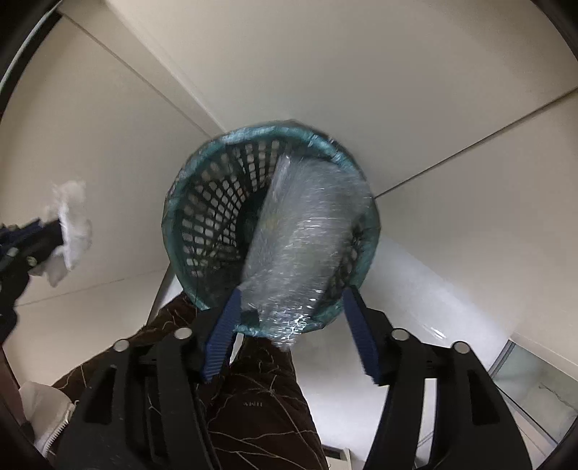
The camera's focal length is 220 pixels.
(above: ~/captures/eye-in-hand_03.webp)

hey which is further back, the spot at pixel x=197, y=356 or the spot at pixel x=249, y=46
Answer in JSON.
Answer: {"result": "spot at pixel x=249, y=46"}
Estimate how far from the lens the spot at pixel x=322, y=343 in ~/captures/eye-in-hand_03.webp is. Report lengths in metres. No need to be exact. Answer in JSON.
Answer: {"result_m": 0.79}
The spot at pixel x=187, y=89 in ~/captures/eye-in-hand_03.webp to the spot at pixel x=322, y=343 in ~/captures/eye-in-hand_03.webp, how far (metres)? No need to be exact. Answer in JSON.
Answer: {"result_m": 0.89}
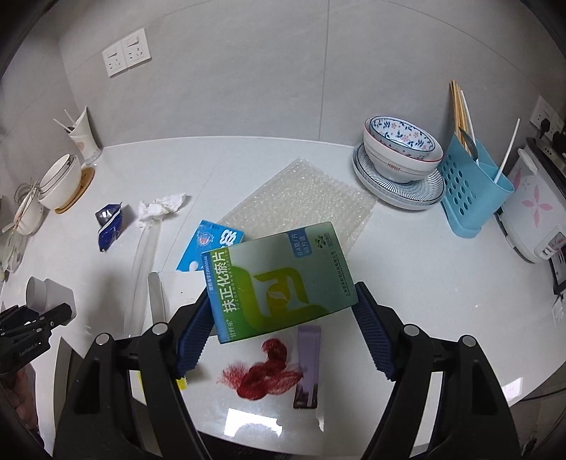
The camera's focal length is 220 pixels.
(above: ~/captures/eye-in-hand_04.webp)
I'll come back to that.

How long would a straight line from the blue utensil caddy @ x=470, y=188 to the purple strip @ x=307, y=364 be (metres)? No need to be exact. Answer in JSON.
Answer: {"result_m": 0.36}
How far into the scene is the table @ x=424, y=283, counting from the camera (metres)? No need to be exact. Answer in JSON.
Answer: {"result_m": 0.27}
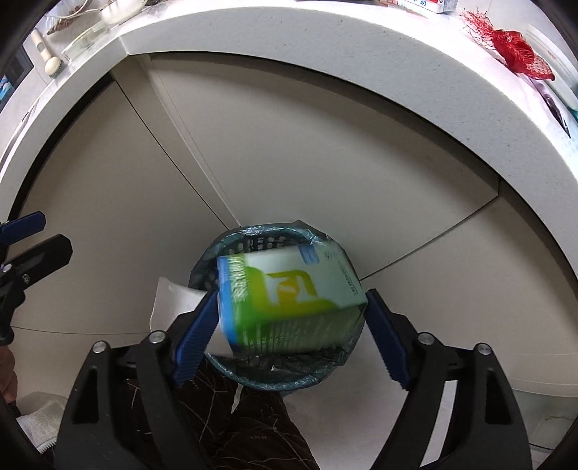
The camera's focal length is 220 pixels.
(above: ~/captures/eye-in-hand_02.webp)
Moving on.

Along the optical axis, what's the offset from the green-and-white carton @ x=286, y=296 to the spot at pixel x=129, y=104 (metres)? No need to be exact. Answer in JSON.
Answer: {"result_m": 0.12}
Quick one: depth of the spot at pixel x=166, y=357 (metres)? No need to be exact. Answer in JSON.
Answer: {"result_m": 0.06}
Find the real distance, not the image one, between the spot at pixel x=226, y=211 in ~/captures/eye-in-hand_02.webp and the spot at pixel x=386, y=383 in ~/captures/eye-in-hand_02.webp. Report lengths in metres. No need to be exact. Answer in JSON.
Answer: {"result_m": 0.86}
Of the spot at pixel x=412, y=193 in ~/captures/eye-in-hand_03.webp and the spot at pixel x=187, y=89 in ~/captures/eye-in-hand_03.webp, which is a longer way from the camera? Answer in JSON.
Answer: {"result": "spot at pixel x=187, y=89 in ~/captures/eye-in-hand_03.webp"}
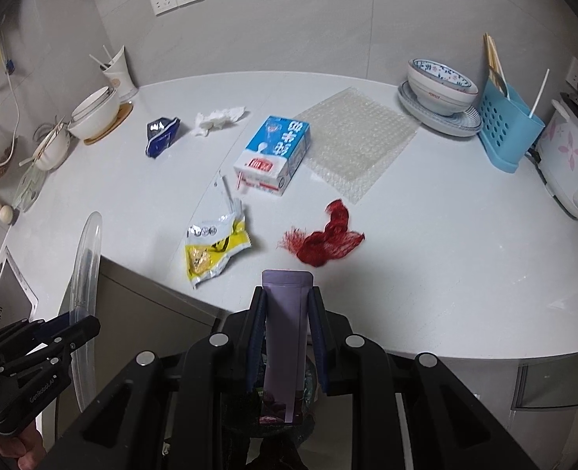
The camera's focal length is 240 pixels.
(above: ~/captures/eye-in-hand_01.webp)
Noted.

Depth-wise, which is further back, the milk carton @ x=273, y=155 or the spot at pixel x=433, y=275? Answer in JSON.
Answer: {"result": "milk carton @ x=273, y=155"}
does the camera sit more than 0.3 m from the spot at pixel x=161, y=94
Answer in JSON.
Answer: {"result": true}
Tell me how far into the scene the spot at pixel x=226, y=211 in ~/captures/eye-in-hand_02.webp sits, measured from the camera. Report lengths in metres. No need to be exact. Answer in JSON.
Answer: {"result_m": 0.67}
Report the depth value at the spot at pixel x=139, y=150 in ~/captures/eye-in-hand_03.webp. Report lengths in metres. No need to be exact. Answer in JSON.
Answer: {"result_m": 0.32}
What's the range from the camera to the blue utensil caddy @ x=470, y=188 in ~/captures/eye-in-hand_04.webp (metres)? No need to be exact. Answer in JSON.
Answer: {"result_m": 0.26}
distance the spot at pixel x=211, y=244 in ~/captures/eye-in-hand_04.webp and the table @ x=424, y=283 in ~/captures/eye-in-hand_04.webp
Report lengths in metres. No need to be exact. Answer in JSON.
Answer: {"result_m": 0.30}
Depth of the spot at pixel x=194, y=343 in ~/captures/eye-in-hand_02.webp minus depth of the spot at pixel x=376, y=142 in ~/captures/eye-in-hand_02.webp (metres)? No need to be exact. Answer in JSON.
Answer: {"result_m": -0.07}
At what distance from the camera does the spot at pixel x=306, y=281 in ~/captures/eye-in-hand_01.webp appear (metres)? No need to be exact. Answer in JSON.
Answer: {"result_m": 0.13}
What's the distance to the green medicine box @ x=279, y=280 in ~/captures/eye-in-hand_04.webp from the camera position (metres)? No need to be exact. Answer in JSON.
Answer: {"result_m": 0.10}
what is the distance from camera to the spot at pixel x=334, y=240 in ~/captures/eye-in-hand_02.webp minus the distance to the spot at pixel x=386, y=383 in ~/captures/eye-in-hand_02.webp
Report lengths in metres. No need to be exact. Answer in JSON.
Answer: {"result_m": -0.32}
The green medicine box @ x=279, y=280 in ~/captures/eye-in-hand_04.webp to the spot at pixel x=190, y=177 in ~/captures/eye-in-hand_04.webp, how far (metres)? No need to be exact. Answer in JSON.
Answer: {"result_m": 0.37}
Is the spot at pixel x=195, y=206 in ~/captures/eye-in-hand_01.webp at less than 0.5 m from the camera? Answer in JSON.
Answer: {"result": true}
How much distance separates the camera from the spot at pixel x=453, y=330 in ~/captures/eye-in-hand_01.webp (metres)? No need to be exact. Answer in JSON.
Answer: {"result_m": 0.21}
